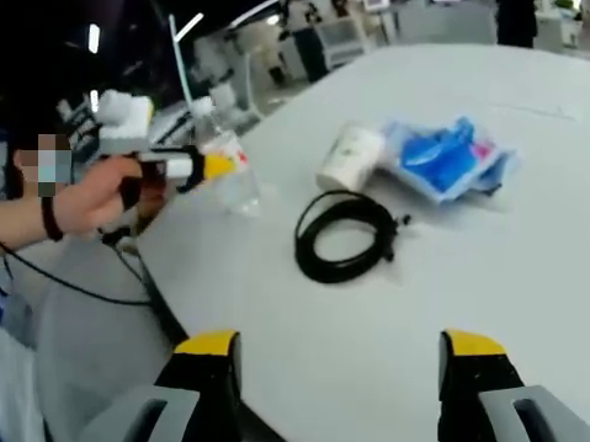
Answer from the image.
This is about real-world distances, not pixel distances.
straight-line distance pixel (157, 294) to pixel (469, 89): 0.704 meters
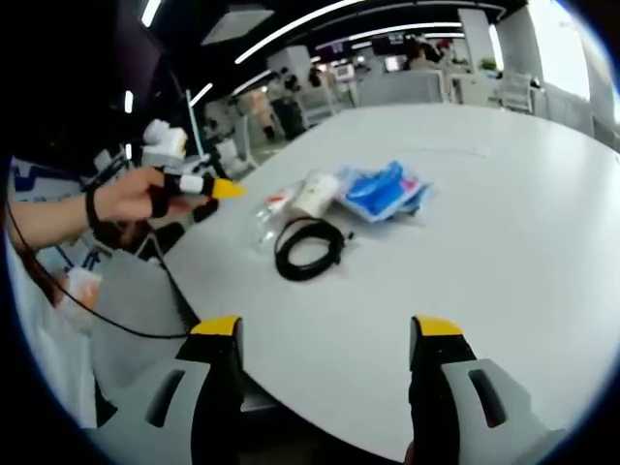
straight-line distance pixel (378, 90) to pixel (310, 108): 1.830 meters
